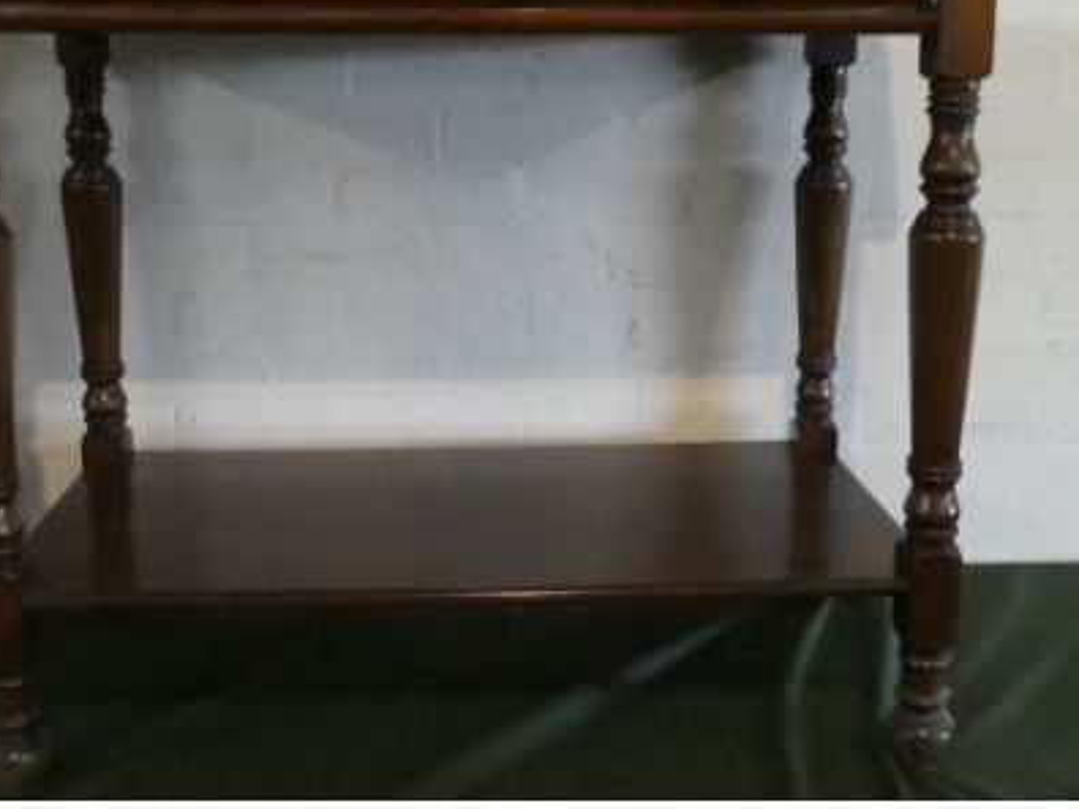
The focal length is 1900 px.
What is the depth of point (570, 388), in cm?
226.5
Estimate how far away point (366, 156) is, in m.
2.202
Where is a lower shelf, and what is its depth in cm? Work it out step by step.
Position in the image: (467, 524)
Endpoints: (34, 532), (892, 524)
Apparent span = √((892 - 34)² + (532 - 524)²) = 858 px
Real span ≈ 88.0 cm
Depth = focal length · real span / apparent span = 1900 · 88.0 / 858 = 194.9 cm
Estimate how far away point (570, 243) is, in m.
2.228
